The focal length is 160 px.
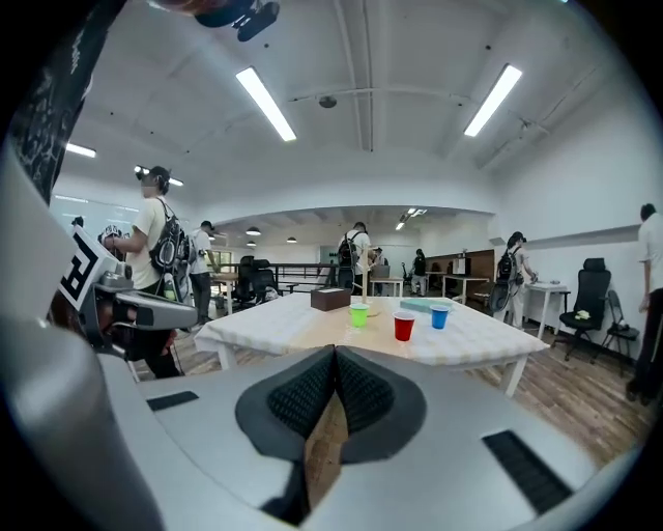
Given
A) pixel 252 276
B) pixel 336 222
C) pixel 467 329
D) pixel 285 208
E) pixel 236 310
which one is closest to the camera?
pixel 467 329

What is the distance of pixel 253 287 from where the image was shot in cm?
228.5

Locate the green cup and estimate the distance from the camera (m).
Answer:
(359, 314), 0.573 m

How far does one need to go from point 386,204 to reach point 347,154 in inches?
55.26

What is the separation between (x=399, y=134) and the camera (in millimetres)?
2287

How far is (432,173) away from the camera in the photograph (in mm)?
2582

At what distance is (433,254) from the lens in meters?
5.13

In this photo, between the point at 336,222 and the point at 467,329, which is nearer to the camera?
the point at 467,329

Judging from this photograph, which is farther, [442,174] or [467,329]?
[442,174]

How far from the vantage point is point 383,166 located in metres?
2.77

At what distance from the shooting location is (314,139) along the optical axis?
8.934 ft

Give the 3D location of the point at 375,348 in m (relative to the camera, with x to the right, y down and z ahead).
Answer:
(0.112, 0.226, 0.411)

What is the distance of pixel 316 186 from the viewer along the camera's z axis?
9.913 ft

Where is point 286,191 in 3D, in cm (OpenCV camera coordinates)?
(-108.5, -170.9, 313.6)

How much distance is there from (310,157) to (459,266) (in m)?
4.41

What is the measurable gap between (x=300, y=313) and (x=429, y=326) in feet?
1.88

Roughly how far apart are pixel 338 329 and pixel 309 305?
1.219ft

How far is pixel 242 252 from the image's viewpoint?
5.36 metres
